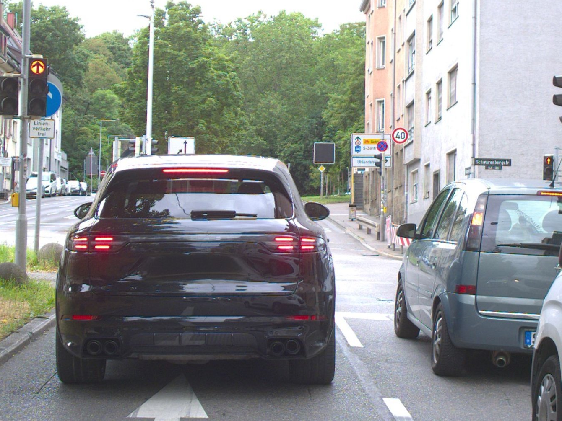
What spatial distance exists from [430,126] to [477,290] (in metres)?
44.4

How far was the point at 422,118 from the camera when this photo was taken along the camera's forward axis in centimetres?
5865

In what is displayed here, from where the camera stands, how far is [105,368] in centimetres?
982

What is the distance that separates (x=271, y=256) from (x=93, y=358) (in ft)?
4.62

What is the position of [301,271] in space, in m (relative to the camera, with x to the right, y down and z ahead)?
(0.14, 0.40, 9.63)

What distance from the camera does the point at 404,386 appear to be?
10862mm

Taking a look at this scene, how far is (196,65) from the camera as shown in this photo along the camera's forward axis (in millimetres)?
65507

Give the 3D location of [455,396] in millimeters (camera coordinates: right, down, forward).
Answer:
(1266, 1344, 10472)

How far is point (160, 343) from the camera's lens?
31.2ft

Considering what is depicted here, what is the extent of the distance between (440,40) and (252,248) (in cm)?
4515

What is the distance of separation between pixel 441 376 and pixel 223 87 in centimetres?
5518

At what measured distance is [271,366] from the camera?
10.0 m

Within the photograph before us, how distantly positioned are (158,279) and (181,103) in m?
57.4

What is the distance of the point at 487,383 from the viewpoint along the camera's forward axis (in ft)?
37.0

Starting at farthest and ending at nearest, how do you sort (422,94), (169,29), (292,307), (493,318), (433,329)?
(169,29), (422,94), (433,329), (493,318), (292,307)

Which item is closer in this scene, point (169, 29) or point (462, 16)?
point (462, 16)

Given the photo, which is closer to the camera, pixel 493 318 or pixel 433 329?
pixel 493 318

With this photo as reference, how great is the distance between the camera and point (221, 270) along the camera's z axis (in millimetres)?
9528

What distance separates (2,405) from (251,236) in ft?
6.61

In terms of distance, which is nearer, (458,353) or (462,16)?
(458,353)

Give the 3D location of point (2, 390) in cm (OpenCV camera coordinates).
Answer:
(-198, 127, 1022)

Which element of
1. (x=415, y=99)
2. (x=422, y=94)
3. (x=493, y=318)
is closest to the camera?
(x=493, y=318)

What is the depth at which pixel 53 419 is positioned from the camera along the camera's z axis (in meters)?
9.18
